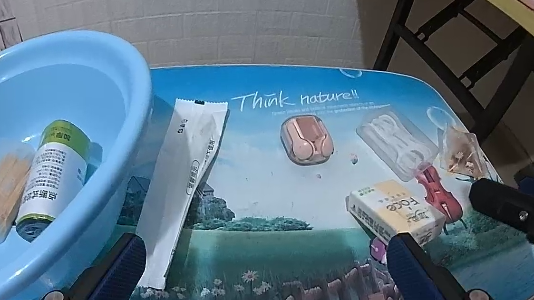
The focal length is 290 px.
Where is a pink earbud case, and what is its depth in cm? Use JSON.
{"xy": [306, 140], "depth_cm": 24.6}
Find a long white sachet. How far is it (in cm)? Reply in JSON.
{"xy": [181, 185], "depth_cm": 21.6}
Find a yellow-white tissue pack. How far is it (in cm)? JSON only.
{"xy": [397, 211], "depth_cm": 18.9}
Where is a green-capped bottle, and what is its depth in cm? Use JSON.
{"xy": [53, 180], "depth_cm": 16.3}
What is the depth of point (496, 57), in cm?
44.4
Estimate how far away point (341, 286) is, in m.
0.19
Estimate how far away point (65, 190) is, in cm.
16.8
